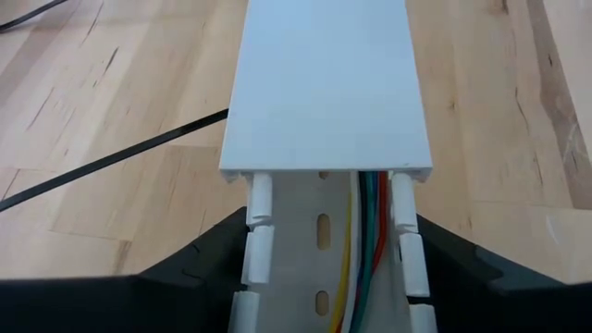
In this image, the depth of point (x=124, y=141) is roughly 5.9 inches.
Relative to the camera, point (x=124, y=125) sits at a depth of 6.1 inches.
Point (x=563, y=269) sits 4.0 inches from the camera.
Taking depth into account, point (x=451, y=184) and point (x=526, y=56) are 3.0 inches apart.
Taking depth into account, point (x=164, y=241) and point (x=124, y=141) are 2.4 inches apart.
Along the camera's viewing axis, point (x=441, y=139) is 5.0 inches out.
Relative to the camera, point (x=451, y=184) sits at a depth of 4.7 inches.
